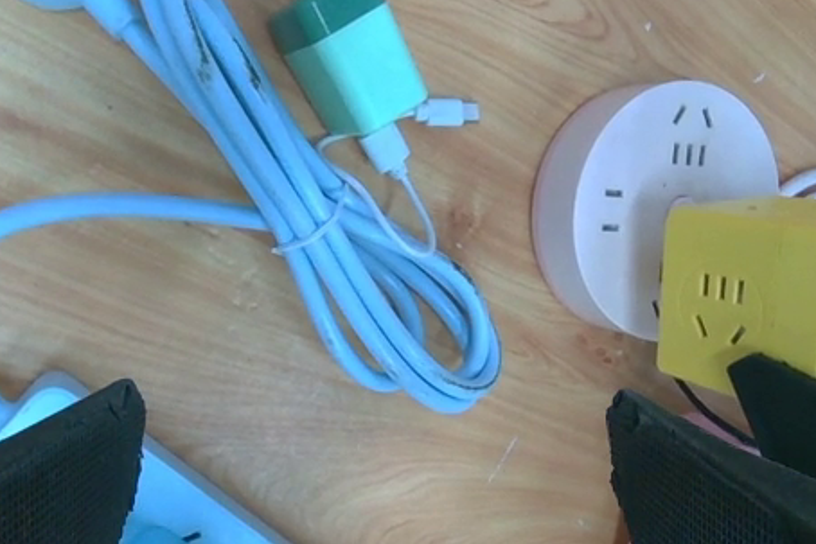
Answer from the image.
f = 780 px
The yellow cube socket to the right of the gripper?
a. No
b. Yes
b.
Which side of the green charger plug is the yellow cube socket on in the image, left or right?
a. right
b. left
a.
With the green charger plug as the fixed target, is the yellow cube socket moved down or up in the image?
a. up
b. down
a.
